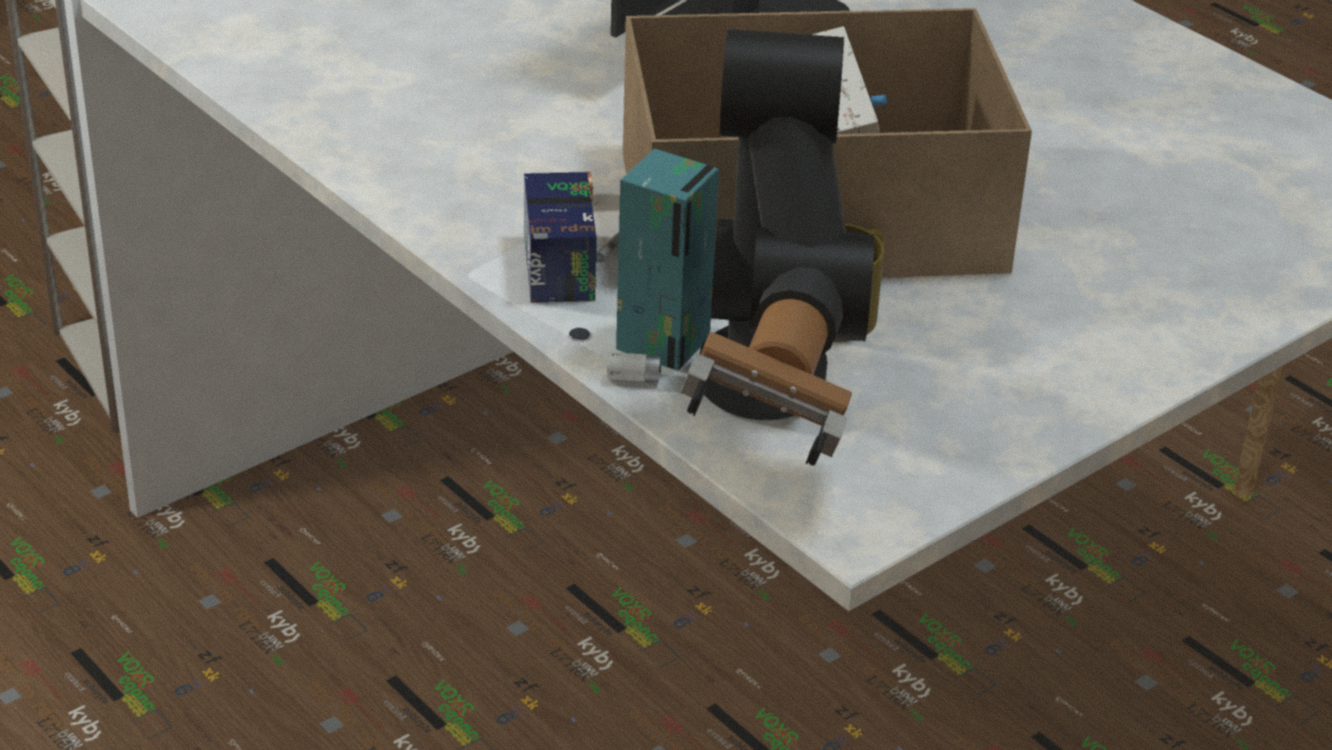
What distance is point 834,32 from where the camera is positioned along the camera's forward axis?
99.77 inches

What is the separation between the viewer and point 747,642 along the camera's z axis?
321.3cm

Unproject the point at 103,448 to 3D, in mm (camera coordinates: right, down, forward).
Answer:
(-824, 108, 3503)

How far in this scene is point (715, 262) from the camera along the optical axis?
218.9 cm

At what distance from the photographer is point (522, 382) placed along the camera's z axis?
12.036 ft

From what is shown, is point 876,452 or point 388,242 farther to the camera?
point 388,242

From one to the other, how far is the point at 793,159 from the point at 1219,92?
0.934 m

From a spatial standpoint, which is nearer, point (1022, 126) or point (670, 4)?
point (1022, 126)

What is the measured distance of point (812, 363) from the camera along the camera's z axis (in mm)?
1974

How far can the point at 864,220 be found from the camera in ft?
7.934

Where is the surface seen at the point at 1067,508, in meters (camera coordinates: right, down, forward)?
(0.582, 0.193, 3.464)

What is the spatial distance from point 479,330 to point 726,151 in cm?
135.9

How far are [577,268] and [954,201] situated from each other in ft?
1.269

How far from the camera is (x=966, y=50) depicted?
8.563 feet

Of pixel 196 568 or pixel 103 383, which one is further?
pixel 103 383

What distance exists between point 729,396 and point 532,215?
11.75 inches

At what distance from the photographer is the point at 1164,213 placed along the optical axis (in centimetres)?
258.2
